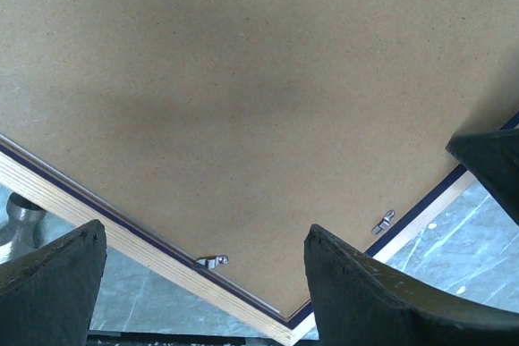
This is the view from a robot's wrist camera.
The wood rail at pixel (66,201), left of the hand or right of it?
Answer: Left.
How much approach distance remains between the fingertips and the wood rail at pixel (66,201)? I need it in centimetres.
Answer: 4.3 centimetres.
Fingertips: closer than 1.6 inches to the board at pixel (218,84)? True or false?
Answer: False.
